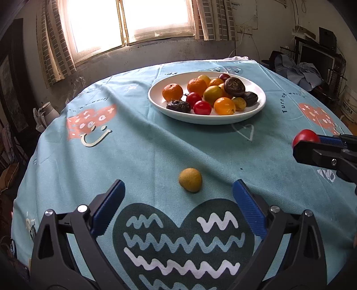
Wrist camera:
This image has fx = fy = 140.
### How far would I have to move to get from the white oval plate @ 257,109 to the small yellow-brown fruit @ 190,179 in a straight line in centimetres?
About 15.5 centimetres

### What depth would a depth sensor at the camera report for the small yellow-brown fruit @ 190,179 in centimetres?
About 14.3 centimetres

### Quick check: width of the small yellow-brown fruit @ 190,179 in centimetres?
About 2.8 centimetres

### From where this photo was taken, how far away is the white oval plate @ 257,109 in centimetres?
About 19.2 centimetres

